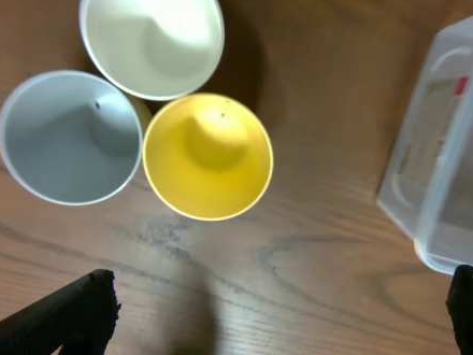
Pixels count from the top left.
(1) If grasping right here misses the yellow cup, should the retry be further to the right or left in the camera view?
Solution: left
(2) If the gripper slid straight sideways into the yellow cup, which side of the yellow cup, as the camera sees it, would take the hit, right or left?
Solution: right
